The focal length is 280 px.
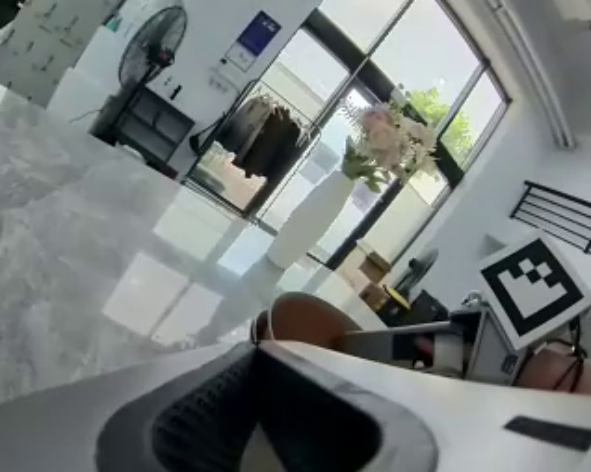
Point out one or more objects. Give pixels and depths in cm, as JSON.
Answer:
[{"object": "bowl", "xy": [313, 318], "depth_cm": 24.9}]

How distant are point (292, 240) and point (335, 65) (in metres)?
3.500

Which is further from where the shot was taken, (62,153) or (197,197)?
(197,197)

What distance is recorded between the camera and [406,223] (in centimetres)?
466.0

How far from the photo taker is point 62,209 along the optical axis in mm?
212

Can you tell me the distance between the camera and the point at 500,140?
4.202 metres

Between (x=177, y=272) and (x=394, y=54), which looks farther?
(x=394, y=54)

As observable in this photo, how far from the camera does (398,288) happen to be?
452.5 centimetres

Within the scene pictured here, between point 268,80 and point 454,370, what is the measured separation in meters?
3.462

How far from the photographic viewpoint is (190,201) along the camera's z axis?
492mm

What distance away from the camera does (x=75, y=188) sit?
0.251 m

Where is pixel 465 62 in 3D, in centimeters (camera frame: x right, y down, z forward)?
(283.9, -270.3, 378.2)

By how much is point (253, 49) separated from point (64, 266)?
10.641 ft

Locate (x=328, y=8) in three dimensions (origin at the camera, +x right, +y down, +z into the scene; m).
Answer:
(0.490, -2.787, 2.855)

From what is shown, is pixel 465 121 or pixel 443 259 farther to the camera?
pixel 443 259

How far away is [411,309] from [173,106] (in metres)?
4.273

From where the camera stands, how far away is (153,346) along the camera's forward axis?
0.603 feet

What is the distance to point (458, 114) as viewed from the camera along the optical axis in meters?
4.075
